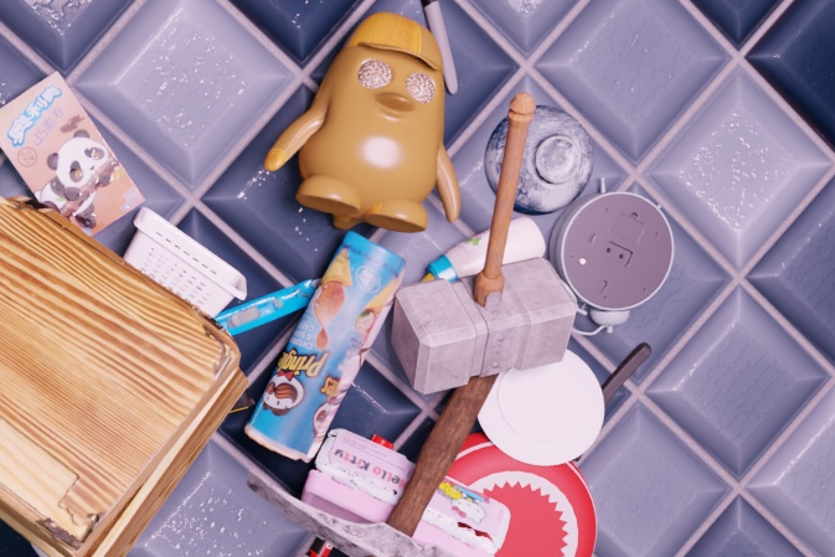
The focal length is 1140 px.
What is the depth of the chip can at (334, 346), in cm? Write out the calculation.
Opposite edges: (379, 245), (271, 451)
True size across the line of sight ~ 23.3 cm
Apparent size = sqrt((379 - 271)**2 + (451 - 245)**2) = 233 px
Distance = focal length * true size / apparent size = 1140 * 23.3 / 233 = 114.0 cm
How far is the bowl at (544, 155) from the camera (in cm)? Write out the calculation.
Opposite edges: (537, 104), (537, 214)
True size across the line of sight ~ 11.2 cm
Apparent size = 214 - 104 = 110 px
Distance = focal length * true size / apparent size = 1140 * 11.2 / 110 = 116.1 cm
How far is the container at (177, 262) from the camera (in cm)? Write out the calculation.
Opposite edges: (133, 221), (246, 297)
True size across the line of sight ~ 13.3 cm
Apparent size = sqrt((246 - 133)**2 + (297 - 221)**2) = 136 px
Distance = focal length * true size / apparent size = 1140 * 13.3 / 136 = 111.5 cm
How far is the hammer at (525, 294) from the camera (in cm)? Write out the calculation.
Opposite edges: (513, 175), (423, 393)
True size across the line of sight ~ 21.7 cm
Apparent size = sqrt((513 - 423)**2 + (393 - 175)**2) = 236 px
Distance = focal length * true size / apparent size = 1140 * 21.7 / 236 = 104.8 cm
